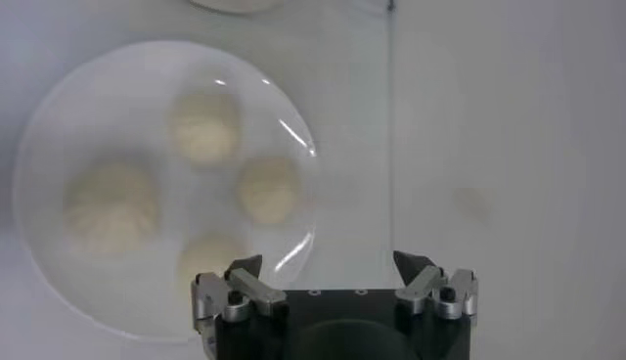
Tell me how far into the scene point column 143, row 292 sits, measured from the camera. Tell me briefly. That's 0.32 metres.
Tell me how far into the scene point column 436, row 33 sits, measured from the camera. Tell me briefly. That's 0.50 metres.
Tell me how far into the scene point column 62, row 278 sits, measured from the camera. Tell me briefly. That's 0.29 metres.
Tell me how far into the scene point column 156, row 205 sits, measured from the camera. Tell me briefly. That's 0.34 metres.
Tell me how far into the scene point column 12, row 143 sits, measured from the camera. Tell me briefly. That's 0.28 metres.
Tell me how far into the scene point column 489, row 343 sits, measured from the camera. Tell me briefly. That's 0.41 metres.
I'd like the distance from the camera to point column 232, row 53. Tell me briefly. Point column 232, row 53 sits about 0.41 metres away.
